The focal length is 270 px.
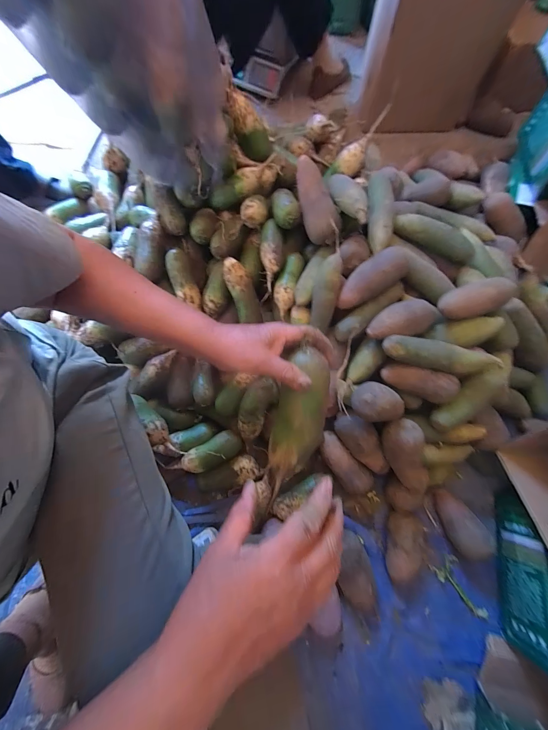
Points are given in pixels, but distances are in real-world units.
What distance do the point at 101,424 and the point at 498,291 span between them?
639mm

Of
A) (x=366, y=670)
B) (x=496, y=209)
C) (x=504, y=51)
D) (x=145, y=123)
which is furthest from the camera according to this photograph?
(x=504, y=51)

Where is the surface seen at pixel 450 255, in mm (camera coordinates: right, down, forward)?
(386, -239, 590)

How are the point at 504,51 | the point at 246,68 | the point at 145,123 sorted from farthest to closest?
the point at 246,68
the point at 504,51
the point at 145,123

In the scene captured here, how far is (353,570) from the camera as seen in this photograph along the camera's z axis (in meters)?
0.543

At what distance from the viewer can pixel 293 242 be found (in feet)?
2.202

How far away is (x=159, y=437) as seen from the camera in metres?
0.585

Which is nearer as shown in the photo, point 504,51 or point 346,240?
point 346,240

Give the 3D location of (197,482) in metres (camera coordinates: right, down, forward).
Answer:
(-0.176, 0.270, 0.618)

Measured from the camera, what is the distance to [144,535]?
24.9cm

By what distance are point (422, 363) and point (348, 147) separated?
0.577 meters

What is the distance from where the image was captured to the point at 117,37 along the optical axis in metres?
0.344

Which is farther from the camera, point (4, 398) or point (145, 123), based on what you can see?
point (145, 123)

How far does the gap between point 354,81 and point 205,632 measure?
1568mm

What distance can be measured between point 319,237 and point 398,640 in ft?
2.805

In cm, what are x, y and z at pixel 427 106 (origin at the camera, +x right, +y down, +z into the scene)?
(54.3, -91.9, 95.7)

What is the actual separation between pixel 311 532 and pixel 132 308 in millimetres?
264

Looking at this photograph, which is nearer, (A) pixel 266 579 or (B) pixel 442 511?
(A) pixel 266 579

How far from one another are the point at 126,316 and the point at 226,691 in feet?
1.003

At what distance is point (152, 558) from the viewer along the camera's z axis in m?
0.240

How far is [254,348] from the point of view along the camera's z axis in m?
0.268

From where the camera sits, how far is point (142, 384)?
63.1cm

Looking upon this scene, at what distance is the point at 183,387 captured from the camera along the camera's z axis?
646mm
